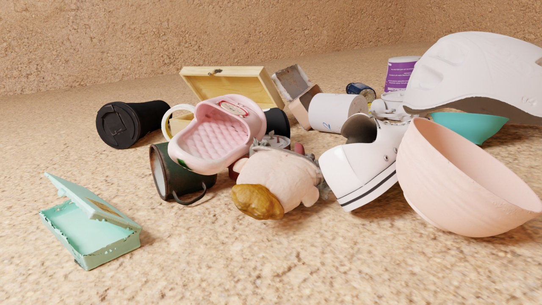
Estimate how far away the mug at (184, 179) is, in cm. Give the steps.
Edge pixels: (151, 144), (213, 185)
Actual span ≈ 11.2 cm
Span in the image = sqrt((213 - 151)^2 + (185 - 144)^2) = 74 px
Focal length ≈ 390 px
Depth = focal length * actual span / span in the image = 390 * 11.2 / 74 = 59.0 cm
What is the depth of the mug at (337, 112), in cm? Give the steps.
Edge pixels: (308, 111), (368, 113)
Actual span ≈ 12.9 cm
Span in the image = sqrt((368 - 308)^2 + (113 - 111)^2) = 60 px
Depth = focal length * actual span / span in the image = 390 * 12.9 / 60 = 83.8 cm
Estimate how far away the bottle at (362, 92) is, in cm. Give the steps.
Edge pixels: (347, 85), (375, 98)
Actual span ≈ 8.9 cm
Span in the image = sqrt((375 - 347)^2 + (98 - 85)^2) = 31 px
Depth = focal length * actual span / span in the image = 390 * 8.9 / 31 = 112.0 cm
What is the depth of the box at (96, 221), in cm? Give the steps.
Edge pixels: (44, 174), (140, 242)
Actual span ≈ 14.8 cm
Span in the image = sqrt((140 - 44)^2 + (242 - 174)^2) = 118 px
Depth = focal length * actual span / span in the image = 390 * 14.8 / 118 = 48.9 cm
